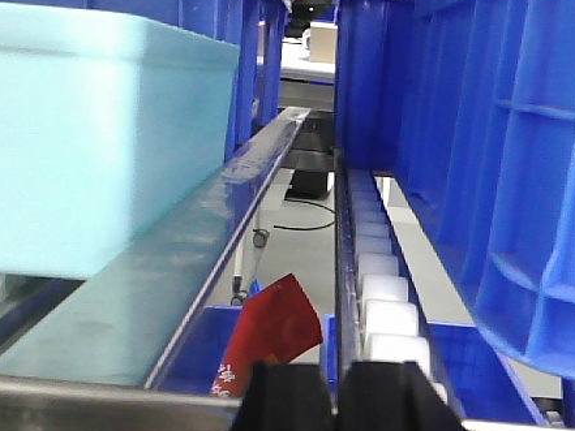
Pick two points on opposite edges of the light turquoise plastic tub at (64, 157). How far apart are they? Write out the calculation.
True span ≈ 11.3 cm
Edges: (55, 275), (77, 9)
Apparent span = √((77 − 55)² + (275 − 9)²) = 267 px
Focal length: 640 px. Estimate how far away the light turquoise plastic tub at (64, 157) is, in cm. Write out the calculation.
Depth = focal length × true span ÷ apparent span = 640 × 11.3 ÷ 267 = 27.1 cm
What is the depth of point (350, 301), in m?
0.315
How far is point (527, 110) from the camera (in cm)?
22.4
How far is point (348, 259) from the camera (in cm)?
38.3
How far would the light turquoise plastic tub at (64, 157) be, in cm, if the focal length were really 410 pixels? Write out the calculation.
Depth = focal length × true span ÷ apparent span = 410 × 11.3 ÷ 267 = 17.4 cm
